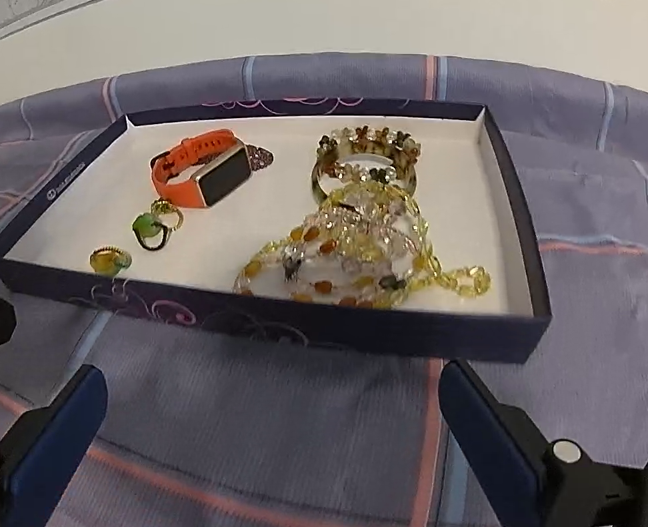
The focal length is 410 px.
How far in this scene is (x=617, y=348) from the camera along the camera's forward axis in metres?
0.151

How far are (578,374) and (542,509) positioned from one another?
0.110 metres

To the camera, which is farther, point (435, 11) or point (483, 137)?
point (435, 11)

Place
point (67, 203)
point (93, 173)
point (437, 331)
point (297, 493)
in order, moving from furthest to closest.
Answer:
point (93, 173) → point (67, 203) → point (437, 331) → point (297, 493)

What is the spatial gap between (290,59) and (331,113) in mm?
97

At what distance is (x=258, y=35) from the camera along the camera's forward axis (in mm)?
336

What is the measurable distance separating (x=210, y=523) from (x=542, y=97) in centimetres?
37.0

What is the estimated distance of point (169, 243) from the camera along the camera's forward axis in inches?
8.79

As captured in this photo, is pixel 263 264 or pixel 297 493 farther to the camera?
pixel 263 264

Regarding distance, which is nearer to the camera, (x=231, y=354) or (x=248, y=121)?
(x=231, y=354)

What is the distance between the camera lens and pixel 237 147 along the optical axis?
24.5 cm

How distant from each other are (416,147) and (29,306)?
0.878 feet

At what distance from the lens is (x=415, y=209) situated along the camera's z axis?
0.206 metres

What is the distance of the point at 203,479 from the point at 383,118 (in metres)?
0.251

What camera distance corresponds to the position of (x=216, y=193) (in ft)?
0.796

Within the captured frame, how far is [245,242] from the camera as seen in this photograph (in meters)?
0.220

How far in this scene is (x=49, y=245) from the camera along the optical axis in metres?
0.229

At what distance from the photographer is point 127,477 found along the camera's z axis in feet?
0.420

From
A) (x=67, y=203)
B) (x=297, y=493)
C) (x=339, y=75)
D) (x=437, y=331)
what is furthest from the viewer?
(x=339, y=75)

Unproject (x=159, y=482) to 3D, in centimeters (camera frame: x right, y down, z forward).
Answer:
(-5.9, 8.3, 12.8)

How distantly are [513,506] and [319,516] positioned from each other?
7.4 cm

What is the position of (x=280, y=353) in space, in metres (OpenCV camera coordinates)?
(-0.018, 0.038, 0.169)

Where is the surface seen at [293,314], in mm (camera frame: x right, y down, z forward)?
(-11, 19, 154)
